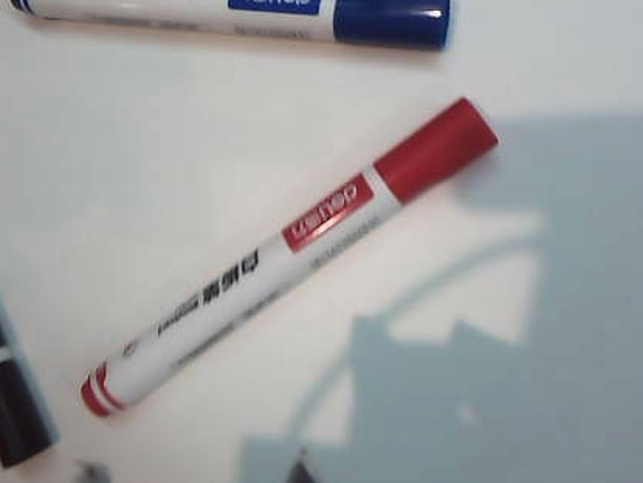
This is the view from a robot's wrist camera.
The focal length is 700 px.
Quick one: depth of the surface at (120, 353)? (Unit: inches) -> 8.6 inches
Quick one: depth of the surface at (398, 166)? (Unit: inches) -> 7.6 inches
Quick one: depth of the surface at (318, 265)? (Unit: inches) -> 8.1 inches
Quick one: depth of the surface at (109, 476)? (Unit: inches) -> 9.0 inches
Quick one: depth of the surface at (147, 243)? (Unit: inches) -> 8.9 inches
